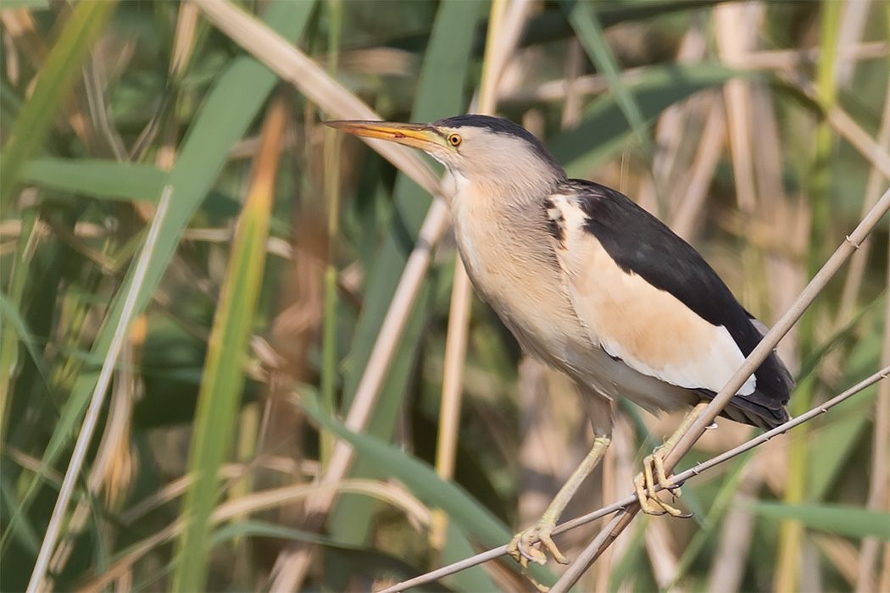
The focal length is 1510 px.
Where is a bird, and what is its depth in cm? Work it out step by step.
Position in the image: (592, 292)
Endpoints: (440, 122), (760, 428)
Apparent size = √((760 − 440)² + (428 − 122)²) = 443 px
True size ≈ 20.0 cm
Distance from the camera = focal length × true size ÷ apparent size = 1510 × 20.0 ÷ 443 = 68.2 cm
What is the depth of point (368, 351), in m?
0.743
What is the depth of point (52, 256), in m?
0.722
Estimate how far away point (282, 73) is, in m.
0.681
